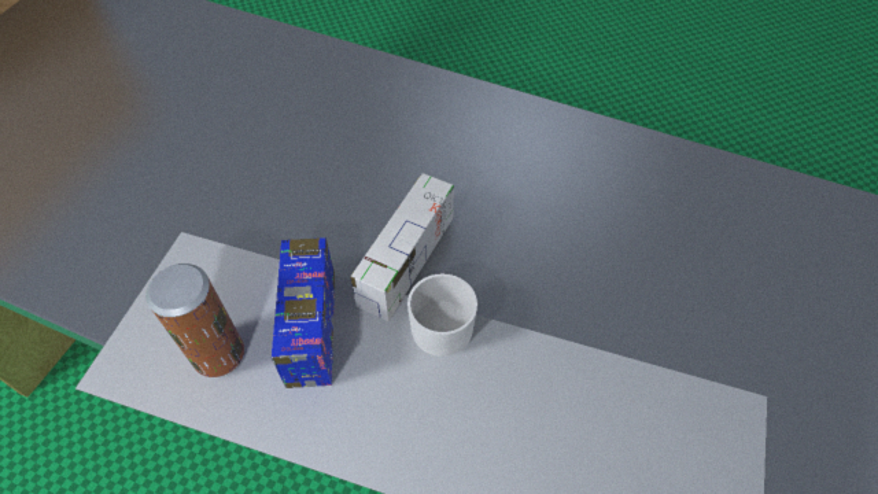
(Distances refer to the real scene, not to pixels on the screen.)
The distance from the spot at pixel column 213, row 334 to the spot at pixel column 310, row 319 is 3 in.
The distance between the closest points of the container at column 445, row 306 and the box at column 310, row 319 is 3 in.
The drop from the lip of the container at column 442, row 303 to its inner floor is 2 in.
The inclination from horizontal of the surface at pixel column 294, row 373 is 90°.
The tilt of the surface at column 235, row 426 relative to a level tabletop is 0°.
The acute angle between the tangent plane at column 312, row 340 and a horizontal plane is 0°.
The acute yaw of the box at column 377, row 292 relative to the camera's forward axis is 27°.
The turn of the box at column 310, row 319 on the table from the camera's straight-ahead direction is 4°.
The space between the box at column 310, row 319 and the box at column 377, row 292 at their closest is 1 in.
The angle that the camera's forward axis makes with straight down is 35°.
